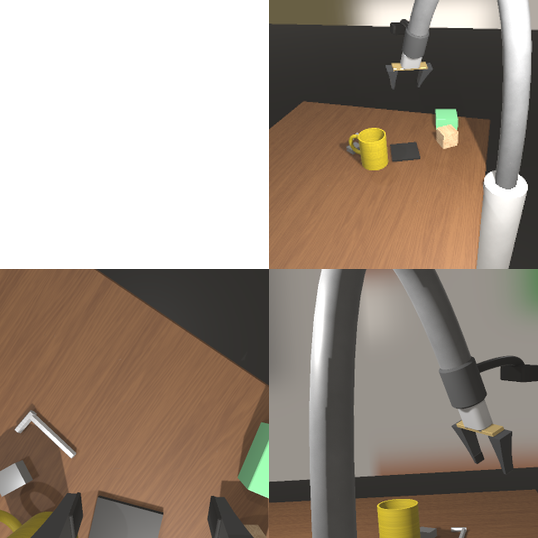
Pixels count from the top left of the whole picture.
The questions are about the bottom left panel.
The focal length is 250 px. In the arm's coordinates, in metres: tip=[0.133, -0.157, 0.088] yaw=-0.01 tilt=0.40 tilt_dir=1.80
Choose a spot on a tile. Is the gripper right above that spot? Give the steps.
Tile: pixel (123, 523)
Going straight down, the gripper lands at: (160, 450)
Error right in the image ≈ -0.036 m
Error up in the image ≈ -0.078 m
Image right, in the arm's axes = (cos(yaw), sin(yaw)) = (cos(-0.01), sin(-0.01)) = (1.000, -0.010)
Image up, in the arm's axes = (-sin(yaw), cos(yaw)) = (0.010, 1.000)
Move = error right × image right + error up × image up = -0.036 × (1.000, -0.010) + (-0.078) × (0.010, 1.000) = (-0.037, -0.078) m
Goal = tip + move = (0.133, -0.157) + (-0.037, -0.078) = (0.096, -0.235) m
Length of the move = √((-0.037)² + (-0.078)²) = 0.086 m
Lined up (within 0.02 m)? 0.086 ≥ 0.02, so no
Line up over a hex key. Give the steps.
Hex key: pixel (46, 431)
Going straight down, the gripper lands at: (160, 450)
Error right in the image ≈ -0.122 m
Error up in the image ≈ 0.016 m
Image right, in the arm's axes = (cos(yaw), sin(yaw)) = (cos(-0.01), sin(-0.01)) = (1.000, -0.010)
Image up, in the arm's axes = (-sin(yaw), cos(yaw)) = (0.010, 1.000)
Move = error right × image right + error up × image up = -0.122 × (1.000, -0.010) + 0.016 × (0.010, 1.000) = (-0.122, 0.017) m
Goal = tip + move = (0.133, -0.157) + (-0.122, 0.017) = (0.011, -0.140) m
Length of the move = √((-0.122)² + 0.017²) = 0.123 m
Lined up before moving (within 0.02 m)? 0.123 ≥ 0.02, so no
